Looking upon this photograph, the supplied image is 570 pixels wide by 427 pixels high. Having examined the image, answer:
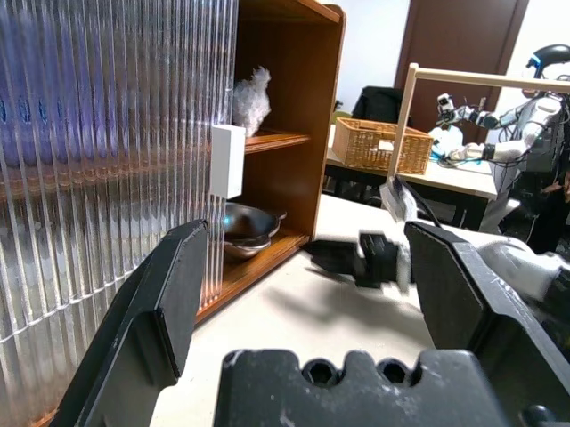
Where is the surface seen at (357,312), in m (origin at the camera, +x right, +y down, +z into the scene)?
(0.082, 0.111, 0.398)

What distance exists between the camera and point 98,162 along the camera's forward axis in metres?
0.200

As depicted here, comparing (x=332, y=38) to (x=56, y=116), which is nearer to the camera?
(x=56, y=116)

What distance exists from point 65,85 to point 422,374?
20.0 centimetres

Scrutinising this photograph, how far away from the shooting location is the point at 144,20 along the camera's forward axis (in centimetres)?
20.4

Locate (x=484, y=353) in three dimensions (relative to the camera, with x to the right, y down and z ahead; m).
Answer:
(0.042, 0.029, 0.073)

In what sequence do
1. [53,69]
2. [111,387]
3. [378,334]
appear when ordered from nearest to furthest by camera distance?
[111,387] < [53,69] < [378,334]

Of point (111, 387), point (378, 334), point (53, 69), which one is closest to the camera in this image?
point (111, 387)

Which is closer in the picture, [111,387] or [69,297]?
[111,387]

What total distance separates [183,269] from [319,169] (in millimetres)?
451

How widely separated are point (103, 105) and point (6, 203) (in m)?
0.071

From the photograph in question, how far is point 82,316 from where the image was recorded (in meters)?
0.215

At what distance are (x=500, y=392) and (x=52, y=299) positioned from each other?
0.711 ft

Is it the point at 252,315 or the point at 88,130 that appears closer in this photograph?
the point at 88,130

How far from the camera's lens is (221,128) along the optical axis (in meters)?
0.280

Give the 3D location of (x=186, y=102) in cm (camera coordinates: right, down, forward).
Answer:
(-7.0, -8.0, 24.7)

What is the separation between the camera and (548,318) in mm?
357

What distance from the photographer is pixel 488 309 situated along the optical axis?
70 mm

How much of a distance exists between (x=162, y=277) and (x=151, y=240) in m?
0.194

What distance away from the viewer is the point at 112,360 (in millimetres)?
61

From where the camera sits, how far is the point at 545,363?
61 mm

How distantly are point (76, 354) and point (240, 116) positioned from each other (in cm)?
30.7

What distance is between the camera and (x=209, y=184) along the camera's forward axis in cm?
29.4
